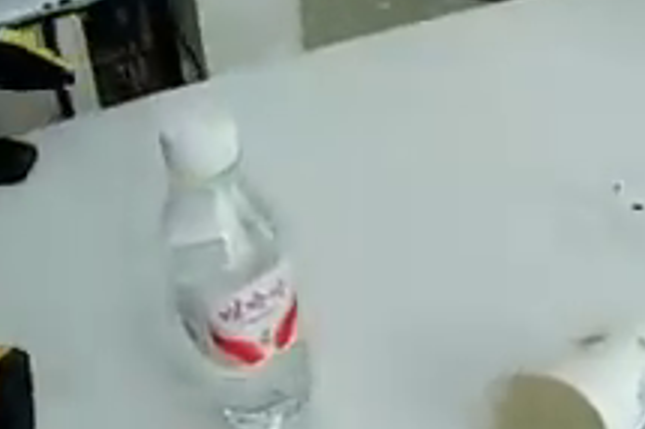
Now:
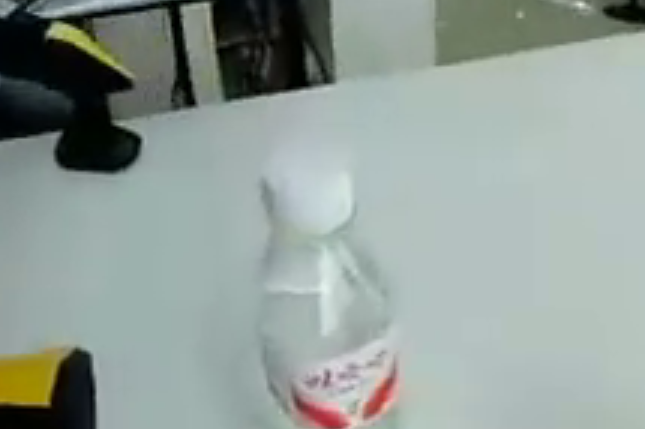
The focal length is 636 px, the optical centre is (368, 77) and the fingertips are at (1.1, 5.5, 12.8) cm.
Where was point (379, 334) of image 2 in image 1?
[275, 264]
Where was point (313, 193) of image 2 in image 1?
[204, 136]
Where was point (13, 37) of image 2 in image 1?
out of view
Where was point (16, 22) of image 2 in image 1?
out of view
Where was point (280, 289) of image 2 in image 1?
[186, 241]
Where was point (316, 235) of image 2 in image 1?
[210, 177]
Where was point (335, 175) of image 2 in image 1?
[222, 122]
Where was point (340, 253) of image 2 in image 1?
[235, 198]
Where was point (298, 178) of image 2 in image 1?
[192, 126]
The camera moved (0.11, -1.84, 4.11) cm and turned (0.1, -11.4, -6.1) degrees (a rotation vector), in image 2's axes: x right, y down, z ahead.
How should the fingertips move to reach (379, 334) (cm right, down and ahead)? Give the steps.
In image 1: (275, 264)
Lens distortion: too large to triangulate
Depth ≈ 22.9 cm
Right of the camera ≈ 0.4 cm
Down from the camera ≈ 9.8 cm
From the fingertips = (right, down, depth) - fingertips = (0.4, 9.8, 22.9) - (1.1, 5.5, 12.8) = (-0.7, 4.3, 10.1) cm
Between the fingers? no
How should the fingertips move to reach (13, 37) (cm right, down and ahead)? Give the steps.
In image 1: out of view, so can't triangulate
Depth ≈ 26.3 cm
Right of the camera ≈ -16.6 cm
Down from the camera ≈ -1.9 cm
From the fingertips = (right, down, depth) - fingertips = (-16.6, -1.9, 26.3) - (1.1, 5.5, 12.8) = (-17.7, -7.4, 13.5) cm
Between the fingers? no
